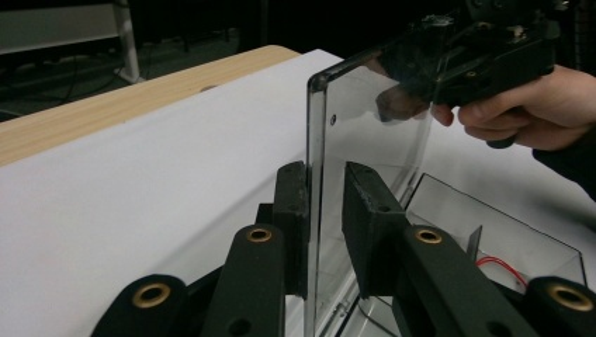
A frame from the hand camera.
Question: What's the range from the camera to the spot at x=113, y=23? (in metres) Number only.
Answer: 1.458

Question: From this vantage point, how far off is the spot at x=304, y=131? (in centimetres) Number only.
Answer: 36.4

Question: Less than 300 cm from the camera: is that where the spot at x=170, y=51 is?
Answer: Yes

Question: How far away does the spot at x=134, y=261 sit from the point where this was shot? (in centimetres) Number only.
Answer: 20.2

